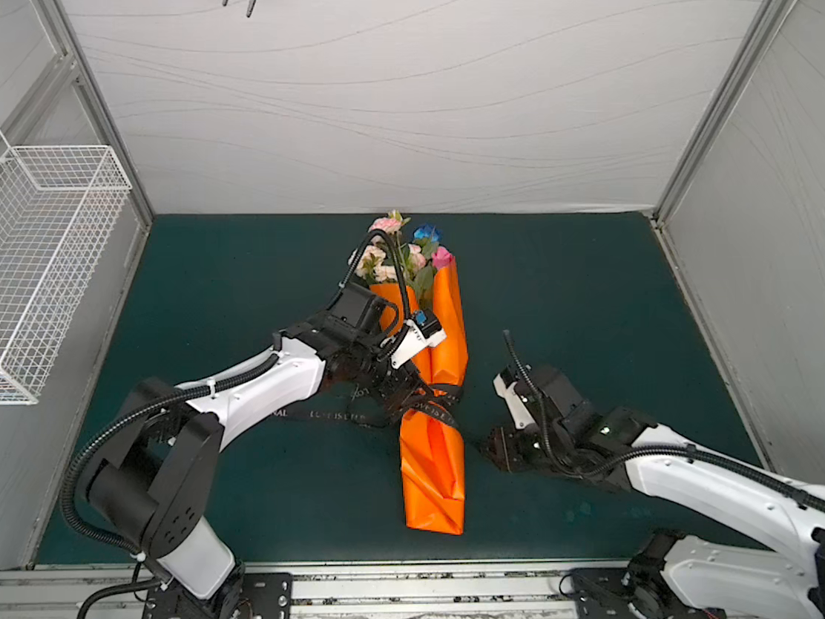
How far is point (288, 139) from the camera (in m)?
1.094
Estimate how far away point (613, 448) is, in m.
0.600
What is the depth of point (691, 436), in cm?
57.4
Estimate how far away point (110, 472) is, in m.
0.469
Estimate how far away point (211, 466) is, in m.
0.466
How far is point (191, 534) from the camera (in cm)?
48.9
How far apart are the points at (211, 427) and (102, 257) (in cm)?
39.5
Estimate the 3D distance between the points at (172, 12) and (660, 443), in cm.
95.8
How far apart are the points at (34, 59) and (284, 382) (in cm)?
72.1
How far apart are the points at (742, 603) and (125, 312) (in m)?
1.052
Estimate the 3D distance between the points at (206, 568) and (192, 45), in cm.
81.5
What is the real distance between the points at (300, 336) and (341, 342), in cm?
5.2
